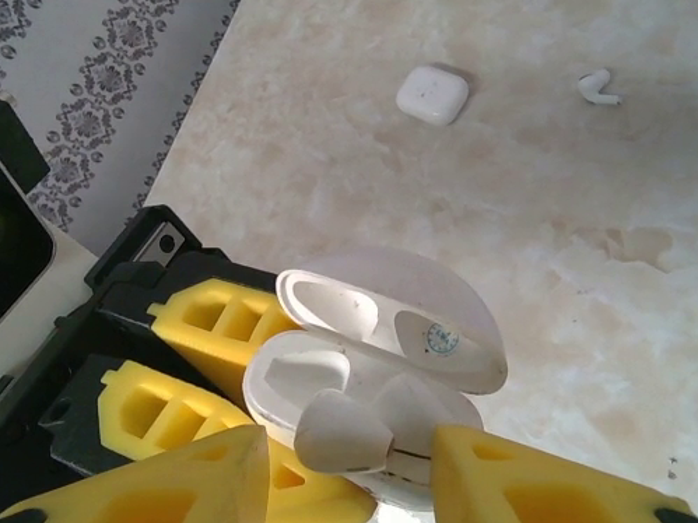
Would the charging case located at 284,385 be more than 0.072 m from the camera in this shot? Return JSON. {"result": true}
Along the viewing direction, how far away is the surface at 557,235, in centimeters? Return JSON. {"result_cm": 38.6}
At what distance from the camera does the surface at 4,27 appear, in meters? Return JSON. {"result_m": 0.545}
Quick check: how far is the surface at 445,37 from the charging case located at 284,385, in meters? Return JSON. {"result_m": 0.444}
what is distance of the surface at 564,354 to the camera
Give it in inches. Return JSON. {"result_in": 14.3}
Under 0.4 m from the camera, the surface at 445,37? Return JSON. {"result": false}
